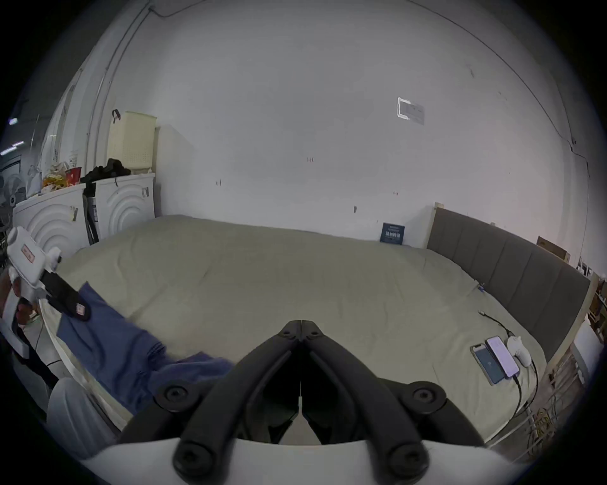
Input: Guess how far point 168,358 is from the lens. Tell me briefly.
Output: Point 168,358 lies at roughly 230mm from the camera.
Input: Could you check which is nearer to the camera, point 394,377 or point 394,218? Answer in a sentence.
Output: Out of point 394,377 and point 394,218, closest to the camera is point 394,377.
Input: In this picture, how far from the camera is point 354,127? Tell me briefly.
Output: Judging by eye, point 354,127 is 984mm from the camera.
Input: Looking at this photo, what's the depth of point 267,182? Tell me briefly.
Output: The depth of point 267,182 is 1144mm.
